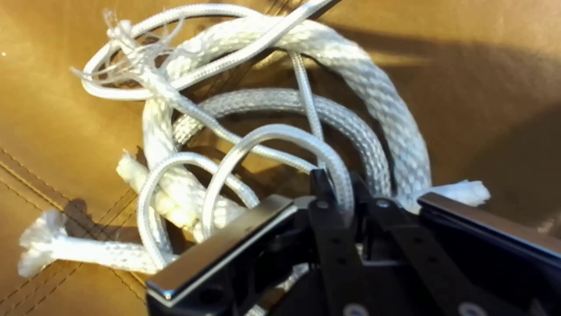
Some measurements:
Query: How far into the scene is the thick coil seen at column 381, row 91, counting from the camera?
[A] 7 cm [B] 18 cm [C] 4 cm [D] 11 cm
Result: [B] 18 cm
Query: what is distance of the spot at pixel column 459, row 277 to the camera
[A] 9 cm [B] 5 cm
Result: [A] 9 cm
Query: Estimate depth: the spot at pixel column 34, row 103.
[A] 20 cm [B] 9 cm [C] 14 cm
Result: [A] 20 cm
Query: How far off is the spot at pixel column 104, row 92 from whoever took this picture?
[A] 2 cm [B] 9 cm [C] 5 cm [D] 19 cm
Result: [D] 19 cm
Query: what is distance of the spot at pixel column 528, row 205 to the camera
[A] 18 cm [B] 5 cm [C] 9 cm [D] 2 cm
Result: [A] 18 cm
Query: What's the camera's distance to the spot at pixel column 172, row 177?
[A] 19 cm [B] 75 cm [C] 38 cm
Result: [A] 19 cm
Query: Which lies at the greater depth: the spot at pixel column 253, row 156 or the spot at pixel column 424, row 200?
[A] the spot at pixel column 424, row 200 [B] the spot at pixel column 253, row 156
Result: [B] the spot at pixel column 253, row 156
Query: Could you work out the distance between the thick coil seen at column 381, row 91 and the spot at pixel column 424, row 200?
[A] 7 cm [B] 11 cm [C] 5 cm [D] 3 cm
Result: [A] 7 cm
